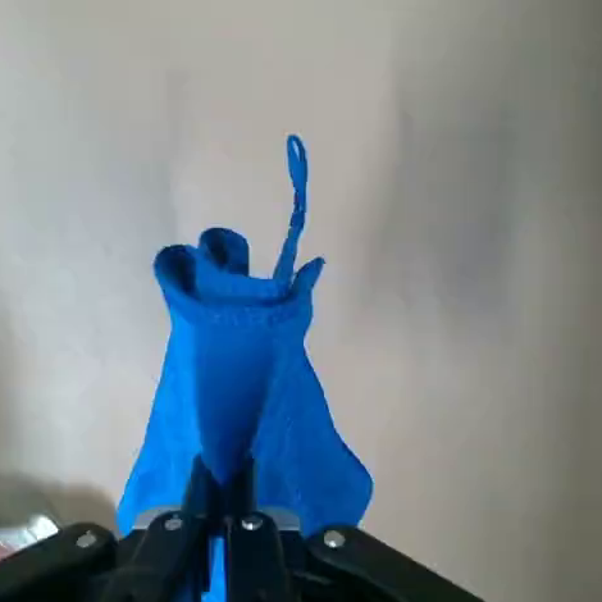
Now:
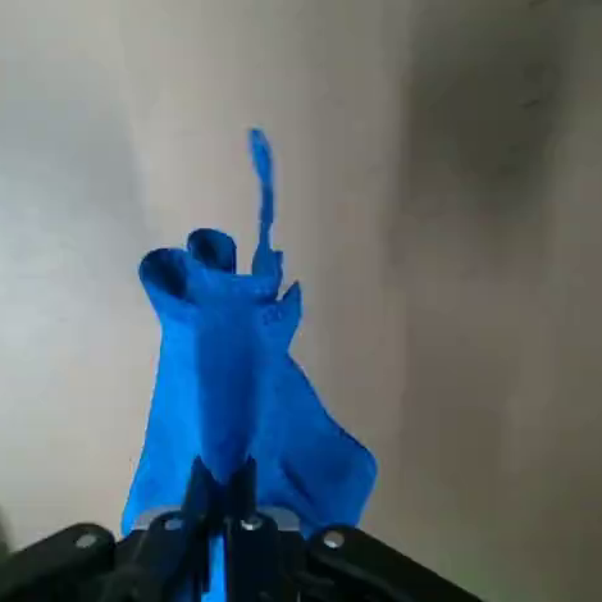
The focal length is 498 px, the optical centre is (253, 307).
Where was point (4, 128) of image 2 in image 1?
[257, 129]
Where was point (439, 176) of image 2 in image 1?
out of view
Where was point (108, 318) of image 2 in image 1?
[327, 343]
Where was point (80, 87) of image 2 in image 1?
[348, 87]
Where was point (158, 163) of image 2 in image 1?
[418, 169]
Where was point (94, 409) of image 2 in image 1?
hidden
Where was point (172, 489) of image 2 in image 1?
moved
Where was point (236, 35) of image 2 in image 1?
[530, 32]
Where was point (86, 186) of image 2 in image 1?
[333, 193]
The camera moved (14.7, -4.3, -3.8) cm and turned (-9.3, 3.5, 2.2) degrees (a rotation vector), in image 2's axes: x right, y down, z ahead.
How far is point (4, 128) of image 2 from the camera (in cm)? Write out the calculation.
Match in image 1: (257, 129)
Lens distortion: small
Corrected for the turn = (257, 129) rotated by (9.3, -3.5, -2.2) degrees = (217, 31)
Disparity in x = 217 - 4 = 213 px
Pixels from centre = 217 - 253 = -36 px
Depth = (focal length · move right - pixels from centre · move ahead) / disparity = (498 · 14.7 - (-36) · (-3.8)) / 213 = (7320.6 - 136.8) / 213 = 7183.8 / 213 = 33.7 cm
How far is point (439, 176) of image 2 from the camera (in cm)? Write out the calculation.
Match in image 1: out of view, so can't triangulate
Estimated depth ≈ 33.4 cm
